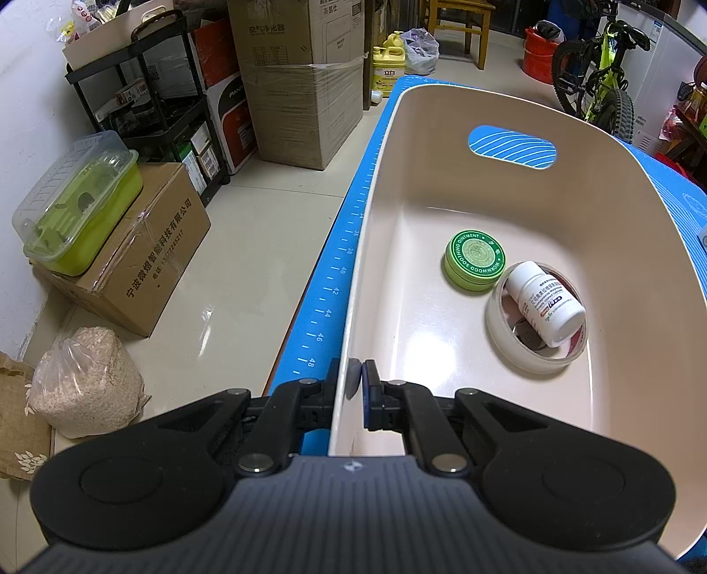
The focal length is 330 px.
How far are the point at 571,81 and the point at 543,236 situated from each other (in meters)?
0.953

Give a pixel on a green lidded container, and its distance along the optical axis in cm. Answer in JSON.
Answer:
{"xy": [80, 203], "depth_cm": 53.8}

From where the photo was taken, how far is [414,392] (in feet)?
0.323

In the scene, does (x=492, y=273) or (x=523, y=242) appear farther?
(x=523, y=242)

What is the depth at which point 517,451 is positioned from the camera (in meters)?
0.056

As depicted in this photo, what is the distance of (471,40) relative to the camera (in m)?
1.788

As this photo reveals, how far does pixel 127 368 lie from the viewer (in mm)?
605

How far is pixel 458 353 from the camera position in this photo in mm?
224

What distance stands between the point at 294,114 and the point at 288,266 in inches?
17.89

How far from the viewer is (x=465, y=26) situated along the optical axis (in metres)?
1.598

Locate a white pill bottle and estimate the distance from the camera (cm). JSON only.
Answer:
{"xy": [544, 303], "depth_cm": 20.6}

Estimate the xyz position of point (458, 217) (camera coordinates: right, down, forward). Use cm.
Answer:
(9.8, -6.7, 29.1)

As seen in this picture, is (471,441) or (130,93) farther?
(130,93)

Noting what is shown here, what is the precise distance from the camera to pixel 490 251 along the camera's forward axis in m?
0.248

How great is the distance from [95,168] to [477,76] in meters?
1.853

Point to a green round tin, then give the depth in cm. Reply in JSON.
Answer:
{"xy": [474, 259], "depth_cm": 24.4}

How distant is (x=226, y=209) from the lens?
94.2cm

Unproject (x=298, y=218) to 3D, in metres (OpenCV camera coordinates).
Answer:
(-0.155, -0.202, 0.919)

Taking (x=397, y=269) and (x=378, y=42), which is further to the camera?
(x=378, y=42)

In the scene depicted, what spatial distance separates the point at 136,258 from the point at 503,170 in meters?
0.726

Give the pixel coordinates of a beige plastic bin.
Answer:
(641, 212)

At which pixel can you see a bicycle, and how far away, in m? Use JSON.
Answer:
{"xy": [597, 75], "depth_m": 0.661}
